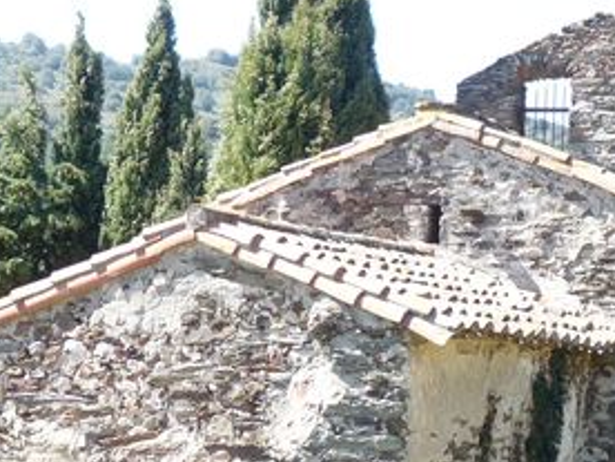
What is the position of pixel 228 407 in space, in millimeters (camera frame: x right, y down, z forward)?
(-573, 1280, 10467)

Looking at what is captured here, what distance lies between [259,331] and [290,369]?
1.23ft

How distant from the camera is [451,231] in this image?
1406 centimetres

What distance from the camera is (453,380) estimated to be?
10624 mm

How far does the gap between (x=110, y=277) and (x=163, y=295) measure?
1.59 feet

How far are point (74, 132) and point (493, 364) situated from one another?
12633mm

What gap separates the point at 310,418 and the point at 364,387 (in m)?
0.46

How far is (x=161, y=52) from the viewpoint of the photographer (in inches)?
960

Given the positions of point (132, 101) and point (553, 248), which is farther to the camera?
point (132, 101)

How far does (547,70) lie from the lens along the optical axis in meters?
16.4

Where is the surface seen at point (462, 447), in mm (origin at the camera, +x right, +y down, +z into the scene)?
(1172, 1635, 10807)

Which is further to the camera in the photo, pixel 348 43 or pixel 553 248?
pixel 348 43

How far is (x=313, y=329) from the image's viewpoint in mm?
10188

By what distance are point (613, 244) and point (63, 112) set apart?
38.7 feet

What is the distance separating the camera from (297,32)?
22.8 meters

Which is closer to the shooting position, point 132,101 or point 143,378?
point 143,378

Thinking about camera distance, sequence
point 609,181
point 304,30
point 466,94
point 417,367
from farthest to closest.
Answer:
point 304,30, point 466,94, point 609,181, point 417,367

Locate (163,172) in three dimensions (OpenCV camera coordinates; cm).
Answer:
(-226, -91, 2271)

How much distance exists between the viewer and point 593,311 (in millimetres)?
13334

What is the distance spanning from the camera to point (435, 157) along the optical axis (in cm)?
1421

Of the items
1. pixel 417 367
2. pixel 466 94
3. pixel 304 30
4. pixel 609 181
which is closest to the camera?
pixel 417 367

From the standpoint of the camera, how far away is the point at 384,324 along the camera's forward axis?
9.95 metres

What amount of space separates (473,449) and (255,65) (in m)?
12.6
